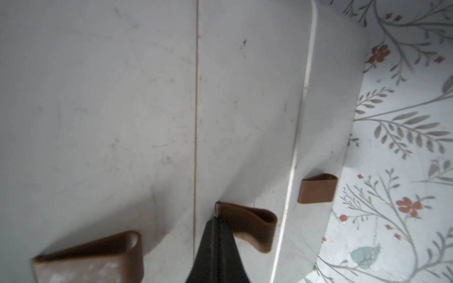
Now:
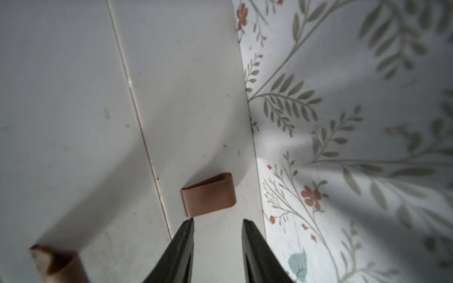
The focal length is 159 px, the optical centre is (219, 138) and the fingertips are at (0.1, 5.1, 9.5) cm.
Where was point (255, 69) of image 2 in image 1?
[377, 98]
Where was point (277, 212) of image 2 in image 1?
[353, 212]
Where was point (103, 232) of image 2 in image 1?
[253, 201]
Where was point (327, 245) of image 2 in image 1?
[413, 243]
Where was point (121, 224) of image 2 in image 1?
[263, 198]
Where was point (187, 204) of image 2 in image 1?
[302, 192]
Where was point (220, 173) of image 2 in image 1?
[323, 173]
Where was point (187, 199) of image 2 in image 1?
[304, 188]
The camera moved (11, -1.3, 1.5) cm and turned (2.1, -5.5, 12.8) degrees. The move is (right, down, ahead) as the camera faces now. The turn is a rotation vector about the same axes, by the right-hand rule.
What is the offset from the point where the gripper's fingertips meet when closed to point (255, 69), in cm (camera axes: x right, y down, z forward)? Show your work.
Match in image 1: (377, 98)
Lens distortion: small
Without the rotation = (377, 98) rotated by (-2.1, 5.5, -12.8) degrees = (394, 61)
Shift in x = 394 − 255 = 139 px
Pixels from centre = 394 − 219 = 175 px
Depth = (focal length × move right − pixels from centre × move ahead) / shift = (159 × 11 − 175 × 1.5) / 139 = (1749 − 262.5) / 139 = 1486.5 / 139 = 10.7 cm
Right of the camera ≈ 2.4 cm
Down from the camera ≈ -4.4 cm
Offset = (right, down, depth) − fingertips = (2.4, -4.4, 10.7) − (0.1, 5.1, 9.5) = (2.3, -9.5, 1.2) cm
Between the fingers? no
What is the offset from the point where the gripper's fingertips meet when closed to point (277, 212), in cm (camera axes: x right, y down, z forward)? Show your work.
Match in image 1: (353, 212)
Lens distortion: small
Without the rotation = (353, 212) rotated by (-2.1, 5.5, -12.8) degrees = (400, 190)
Shift in x = 400 − 277 = 123 px
Pixels from centre = 400 − 219 = 181 px
Depth = (focal length × move right − pixels from centre × move ahead) / shift = (159 × 11 − 181 × 1.5) / 123 = (1749 − 271.5) / 123 = 1477.5 / 123 = 12.0 cm
Right of the camera ≈ 4.4 cm
Down from the camera ≈ 5.2 cm
Offset = (right, down, depth) − fingertips = (4.4, 5.2, 12.0) − (0.1, 5.1, 9.5) = (4.3, 0.1, 2.5) cm
Between the fingers? no
